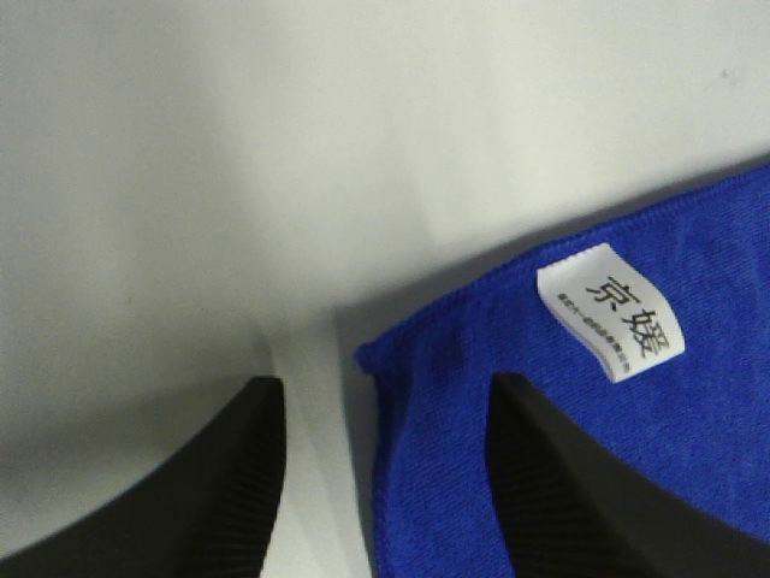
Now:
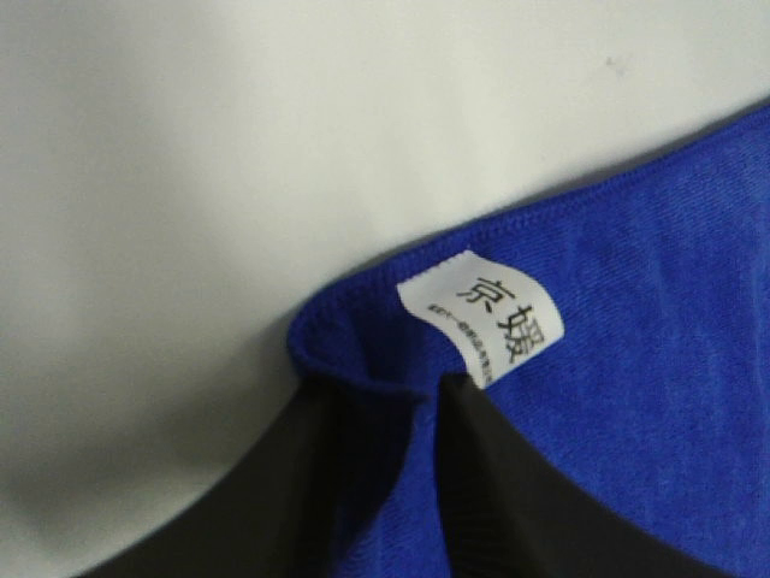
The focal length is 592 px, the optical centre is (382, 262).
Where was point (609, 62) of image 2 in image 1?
[724, 73]
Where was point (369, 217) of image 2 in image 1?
[511, 200]
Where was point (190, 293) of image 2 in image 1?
[371, 252]
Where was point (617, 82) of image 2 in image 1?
[730, 92]
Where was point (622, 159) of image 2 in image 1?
[730, 163]
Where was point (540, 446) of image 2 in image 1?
[641, 416]
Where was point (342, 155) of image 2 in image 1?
[493, 146]
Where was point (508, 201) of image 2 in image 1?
[627, 194]
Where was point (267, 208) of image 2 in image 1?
[432, 187]
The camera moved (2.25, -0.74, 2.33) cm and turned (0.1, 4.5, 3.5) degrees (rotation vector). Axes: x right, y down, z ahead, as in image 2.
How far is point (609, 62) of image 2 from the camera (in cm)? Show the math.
Same point in image 1: (724, 73)
Lens distortion: small
Corrected for the turn = (724, 73) rotated by (-0.1, -4.5, -3.5) degrees = (653, 63)
Parallax in x = 653 − 609 = 44 px
Pixels from centre = 653 − 382 = 271 px
Depth = (focal length × move right − pixels from centre × move ahead) / parallax = (592 × 2.25 − 271 × 2.33) / 44 = (1332 − 631.43) / 44 = 700.57 / 44 = 15.9 cm
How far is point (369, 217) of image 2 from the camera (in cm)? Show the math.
Same point in image 1: (511, 200)
Lens distortion: small
Corrected for the turn = (511, 200) rotated by (-0.1, -4.5, -3.5) degrees = (459, 196)
Parallax in x = 459 − 369 = 90 px
Pixels from centre = 459 − 382 = 77 px
Depth = (focal length × move right − pixels from centre × move ahead) / parallax = (592 × 2.25 − 77 × 2.33) / 90 = (1332 − 179.41) / 90 = 1152.59 / 90 = 12.8 cm
